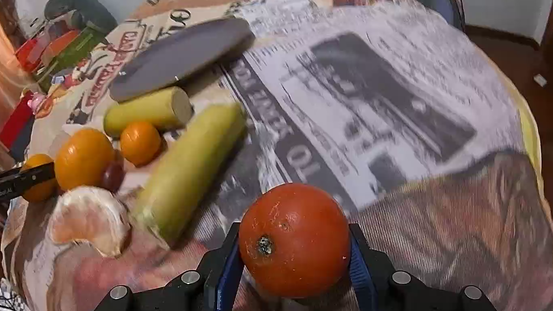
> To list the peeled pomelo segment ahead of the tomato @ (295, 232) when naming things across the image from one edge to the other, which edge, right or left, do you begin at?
Left
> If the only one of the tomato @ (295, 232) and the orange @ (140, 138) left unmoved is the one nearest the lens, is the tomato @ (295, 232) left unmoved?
Yes
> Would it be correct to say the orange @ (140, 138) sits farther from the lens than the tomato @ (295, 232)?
Yes
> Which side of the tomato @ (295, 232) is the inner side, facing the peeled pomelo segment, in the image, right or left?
Left
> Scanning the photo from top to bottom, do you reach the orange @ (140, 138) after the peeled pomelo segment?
No
